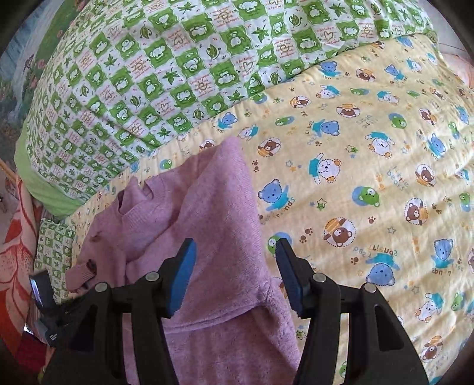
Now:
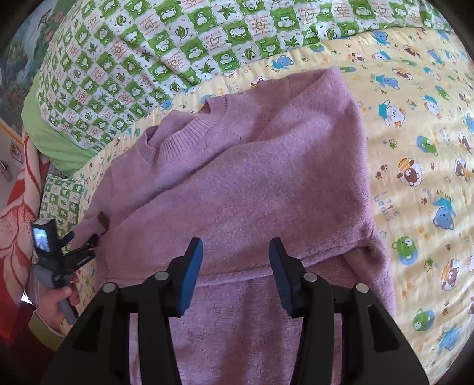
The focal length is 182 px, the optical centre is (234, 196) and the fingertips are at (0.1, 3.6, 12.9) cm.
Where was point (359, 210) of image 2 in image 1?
[252, 279]
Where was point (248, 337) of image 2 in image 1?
[196, 367]
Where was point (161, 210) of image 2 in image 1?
[133, 268]
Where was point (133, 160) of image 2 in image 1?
[110, 220]
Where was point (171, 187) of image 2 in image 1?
[138, 250]
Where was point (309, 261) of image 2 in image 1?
[221, 319]
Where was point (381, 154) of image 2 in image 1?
[306, 218]
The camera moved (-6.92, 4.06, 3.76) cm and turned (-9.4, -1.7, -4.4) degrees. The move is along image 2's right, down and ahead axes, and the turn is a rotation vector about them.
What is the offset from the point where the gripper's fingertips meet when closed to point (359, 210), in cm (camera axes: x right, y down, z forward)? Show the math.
Match in image 1: (252, 279)
Lens distortion: too large to triangulate
Depth ≈ 11.6 cm
Right of the camera ≈ 9.7 cm
Down from the camera ≈ 1.1 cm
Offset = (right, down, depth) - fingertips = (9.7, 1.1, 11.6) - (0.1, 3.6, 12.9) = (9.6, -2.5, -1.3) cm
Would closing now pinch that exact spot? no
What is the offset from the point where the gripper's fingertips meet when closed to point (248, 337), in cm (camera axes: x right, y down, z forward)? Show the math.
Match in image 1: (196, 367)
Lens distortion: too large to triangulate
Depth ≈ 13.3 cm
Right of the camera ≈ 1.3 cm
Down from the camera ≈ 13.3 cm
Offset = (right, down, depth) - fingertips = (1.3, 13.3, 13.3) - (0.1, 3.6, 12.9) = (1.2, 9.7, 0.4) cm
Would closing now pinch that exact spot? no
